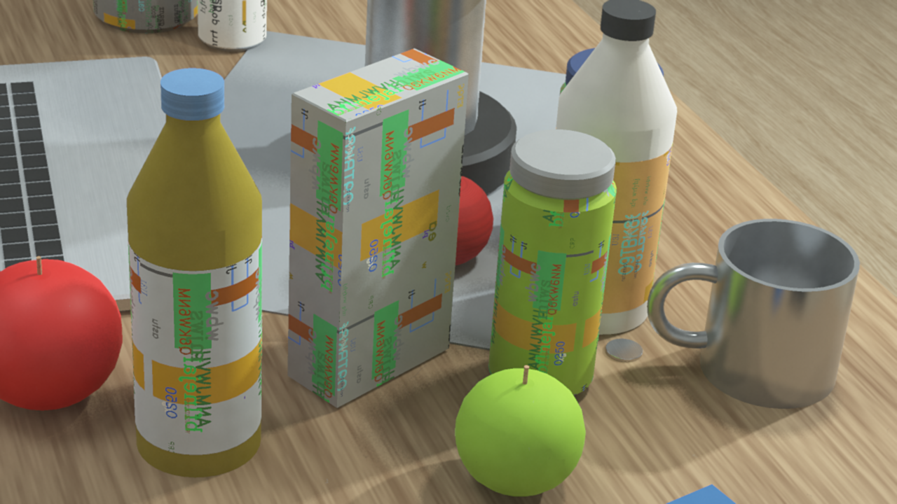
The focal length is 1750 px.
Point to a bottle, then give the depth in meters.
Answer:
[195,288], 0.852 meters

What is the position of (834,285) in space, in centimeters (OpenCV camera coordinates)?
(21.2, 1.9, 96.1)

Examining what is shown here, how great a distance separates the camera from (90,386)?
0.934 metres

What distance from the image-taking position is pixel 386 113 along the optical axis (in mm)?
897

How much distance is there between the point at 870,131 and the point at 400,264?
7.091ft

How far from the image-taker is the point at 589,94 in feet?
3.226

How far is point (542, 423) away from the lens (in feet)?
2.884

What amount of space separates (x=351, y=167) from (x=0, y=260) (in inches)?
10.97

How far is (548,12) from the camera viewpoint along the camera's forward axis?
4.814ft

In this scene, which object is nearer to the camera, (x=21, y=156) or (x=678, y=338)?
(x=678, y=338)

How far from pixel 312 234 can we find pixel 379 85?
3.43 inches

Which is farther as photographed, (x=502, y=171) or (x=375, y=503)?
(x=502, y=171)

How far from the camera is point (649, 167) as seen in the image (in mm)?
996

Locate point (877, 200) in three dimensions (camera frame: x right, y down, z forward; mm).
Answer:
(677, -81, 2766)

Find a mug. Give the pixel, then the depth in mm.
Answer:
(765,320), 968 mm

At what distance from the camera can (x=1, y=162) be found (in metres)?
1.159

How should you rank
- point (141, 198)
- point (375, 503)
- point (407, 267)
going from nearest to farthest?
point (141, 198) < point (375, 503) < point (407, 267)

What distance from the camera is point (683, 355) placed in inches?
40.77

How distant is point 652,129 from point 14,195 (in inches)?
16.48
